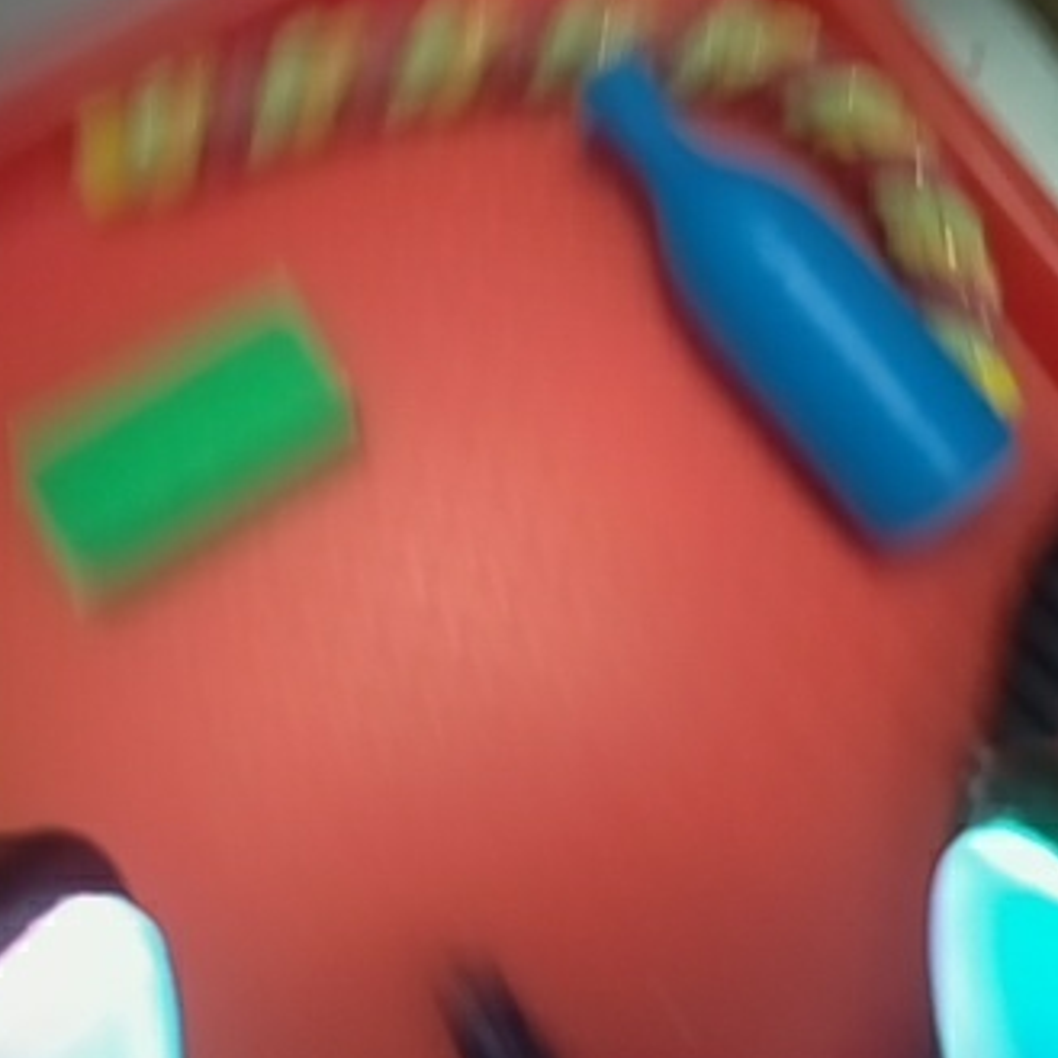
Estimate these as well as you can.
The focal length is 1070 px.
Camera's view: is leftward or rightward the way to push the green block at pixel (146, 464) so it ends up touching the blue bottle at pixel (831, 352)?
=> Rightward.
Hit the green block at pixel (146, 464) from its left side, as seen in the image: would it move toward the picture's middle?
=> Yes.
